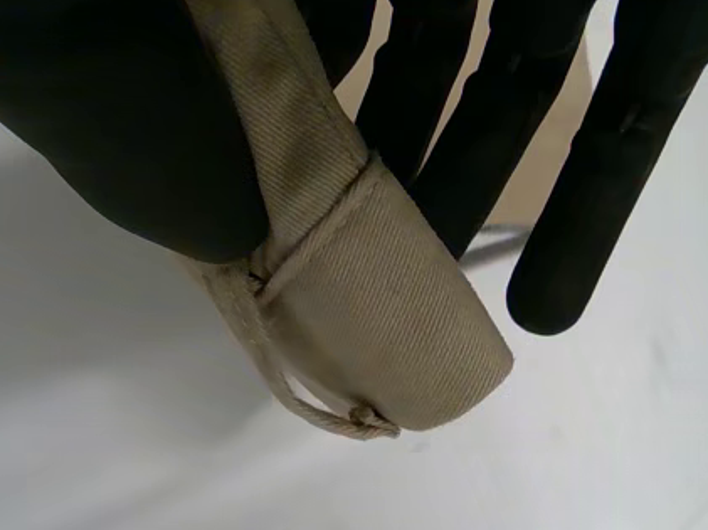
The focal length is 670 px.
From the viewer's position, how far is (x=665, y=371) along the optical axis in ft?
1.38

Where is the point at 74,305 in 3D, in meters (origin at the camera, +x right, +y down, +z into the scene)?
(-0.095, 0.014, 0.222)

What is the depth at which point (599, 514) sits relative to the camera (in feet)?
1.18

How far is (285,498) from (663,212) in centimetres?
33.3

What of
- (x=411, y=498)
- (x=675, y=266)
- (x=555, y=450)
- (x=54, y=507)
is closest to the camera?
(x=54, y=507)

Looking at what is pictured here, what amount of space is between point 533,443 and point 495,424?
3.0cm

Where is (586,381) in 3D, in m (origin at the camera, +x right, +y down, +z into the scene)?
(0.131, 0.066, 0.372)

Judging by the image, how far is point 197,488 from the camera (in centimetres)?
23.3

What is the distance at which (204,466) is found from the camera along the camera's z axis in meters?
0.24

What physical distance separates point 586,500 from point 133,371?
10.10 inches

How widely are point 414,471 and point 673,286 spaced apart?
0.830 ft

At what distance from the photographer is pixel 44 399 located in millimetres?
211

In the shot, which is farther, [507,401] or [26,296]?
[507,401]

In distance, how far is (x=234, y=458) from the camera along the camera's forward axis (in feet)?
0.80

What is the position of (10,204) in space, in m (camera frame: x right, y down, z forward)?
(-0.113, -0.020, 0.217)

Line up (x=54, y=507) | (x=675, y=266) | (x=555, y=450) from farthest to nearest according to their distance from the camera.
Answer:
(x=675, y=266)
(x=555, y=450)
(x=54, y=507)

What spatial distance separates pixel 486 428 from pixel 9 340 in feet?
0.71

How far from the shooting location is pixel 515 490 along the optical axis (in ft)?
1.07

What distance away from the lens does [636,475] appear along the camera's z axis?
38.5 centimetres

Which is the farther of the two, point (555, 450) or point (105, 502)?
point (555, 450)

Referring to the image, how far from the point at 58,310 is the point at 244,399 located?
7.5cm

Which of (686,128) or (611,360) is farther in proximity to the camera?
(686,128)

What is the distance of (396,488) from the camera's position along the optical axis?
28.3 cm
